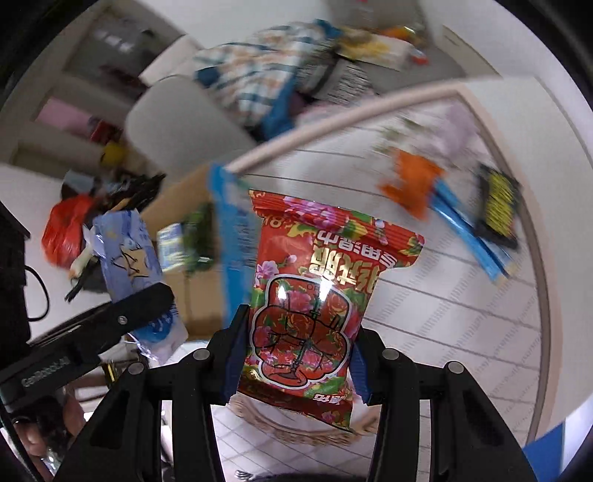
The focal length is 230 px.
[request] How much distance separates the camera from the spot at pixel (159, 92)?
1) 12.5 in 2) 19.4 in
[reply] 2
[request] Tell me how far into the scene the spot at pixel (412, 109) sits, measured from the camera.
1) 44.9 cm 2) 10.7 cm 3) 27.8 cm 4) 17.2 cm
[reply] 3
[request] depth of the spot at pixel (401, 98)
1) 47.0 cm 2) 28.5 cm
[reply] 2
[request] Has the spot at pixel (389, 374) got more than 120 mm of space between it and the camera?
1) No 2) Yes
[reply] 1
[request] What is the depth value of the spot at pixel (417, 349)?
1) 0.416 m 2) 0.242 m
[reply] 2
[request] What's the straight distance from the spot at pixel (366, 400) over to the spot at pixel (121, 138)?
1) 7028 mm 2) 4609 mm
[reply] 2
